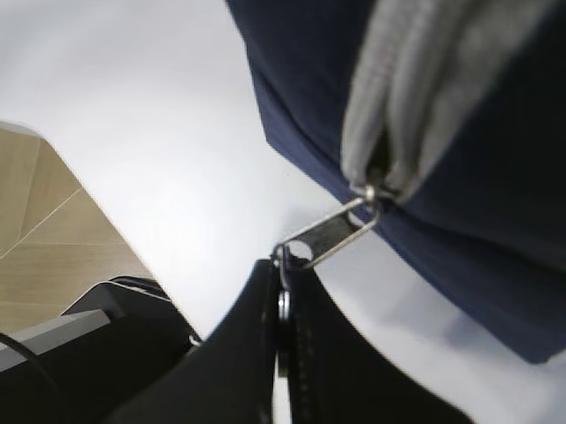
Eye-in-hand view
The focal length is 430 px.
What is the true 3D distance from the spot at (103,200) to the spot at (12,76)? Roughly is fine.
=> 10 cm
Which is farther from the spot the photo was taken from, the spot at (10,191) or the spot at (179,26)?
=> the spot at (10,191)
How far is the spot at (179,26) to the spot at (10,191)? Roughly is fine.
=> 112 cm
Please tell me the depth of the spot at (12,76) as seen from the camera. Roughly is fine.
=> 25 cm
